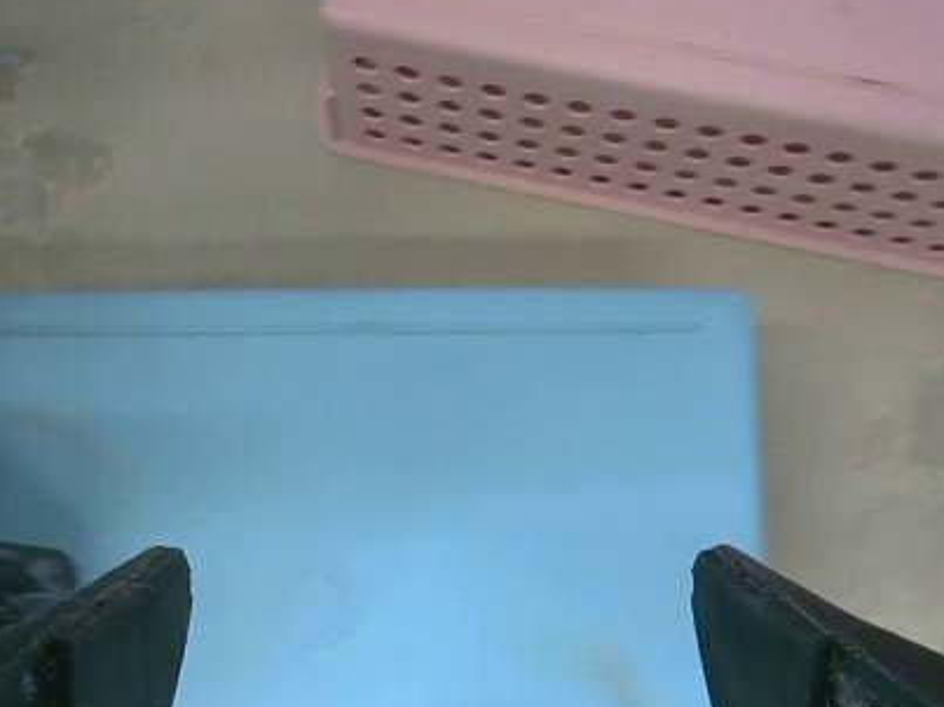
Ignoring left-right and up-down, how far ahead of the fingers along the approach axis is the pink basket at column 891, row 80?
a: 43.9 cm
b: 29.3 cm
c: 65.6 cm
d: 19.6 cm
d
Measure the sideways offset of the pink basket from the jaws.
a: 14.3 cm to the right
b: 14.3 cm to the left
a
